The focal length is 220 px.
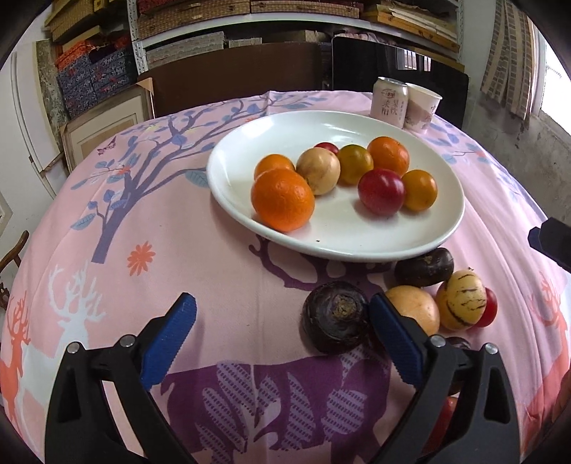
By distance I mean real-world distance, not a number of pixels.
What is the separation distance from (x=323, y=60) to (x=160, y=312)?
116.1 cm

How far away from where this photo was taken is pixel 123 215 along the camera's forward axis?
0.652 ft

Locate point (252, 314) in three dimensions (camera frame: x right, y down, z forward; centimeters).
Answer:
(-1.9, 5.0, 13.2)

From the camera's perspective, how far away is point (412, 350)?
6.5 cm

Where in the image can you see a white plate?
(357, 246)

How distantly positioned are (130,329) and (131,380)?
100 millimetres

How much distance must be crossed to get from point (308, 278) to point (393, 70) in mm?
2758

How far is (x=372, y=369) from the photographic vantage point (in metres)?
0.104

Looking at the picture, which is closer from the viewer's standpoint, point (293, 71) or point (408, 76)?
point (293, 71)

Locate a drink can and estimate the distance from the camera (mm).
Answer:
(389, 102), 281 mm

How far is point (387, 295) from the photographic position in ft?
0.373

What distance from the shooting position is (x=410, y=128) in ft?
1.054

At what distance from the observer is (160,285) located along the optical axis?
145 millimetres

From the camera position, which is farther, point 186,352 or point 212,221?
point 212,221

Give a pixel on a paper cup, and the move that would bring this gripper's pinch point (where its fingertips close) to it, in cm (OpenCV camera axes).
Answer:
(423, 107), offset (24.6, -25.7, 14.4)

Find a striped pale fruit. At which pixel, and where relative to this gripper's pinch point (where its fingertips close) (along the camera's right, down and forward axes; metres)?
(462, 300), offset (0.109, 0.005, -0.036)

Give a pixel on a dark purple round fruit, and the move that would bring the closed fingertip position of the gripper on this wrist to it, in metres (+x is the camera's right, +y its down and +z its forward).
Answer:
(335,316), offset (0.028, 0.008, -0.023)

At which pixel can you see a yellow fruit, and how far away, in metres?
[416,307], 0.099 metres

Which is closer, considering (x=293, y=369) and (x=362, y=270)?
(x=293, y=369)

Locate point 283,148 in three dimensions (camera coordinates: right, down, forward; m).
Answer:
(0.002, -0.104, 0.249)

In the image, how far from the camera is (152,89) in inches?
28.88

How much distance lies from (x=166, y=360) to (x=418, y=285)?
0.468 ft

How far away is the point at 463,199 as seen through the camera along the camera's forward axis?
14.3 cm
